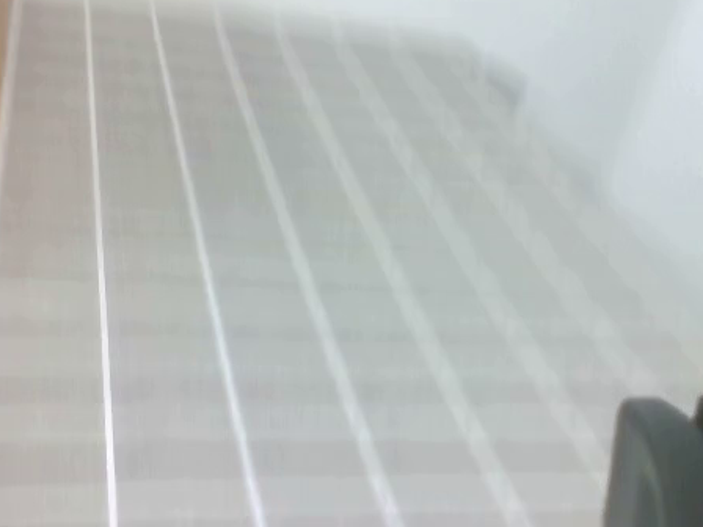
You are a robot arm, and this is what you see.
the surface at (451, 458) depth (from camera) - 0.360 m
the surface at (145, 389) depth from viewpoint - 0.354 m
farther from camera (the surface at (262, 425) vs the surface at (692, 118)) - The surface at (692, 118)
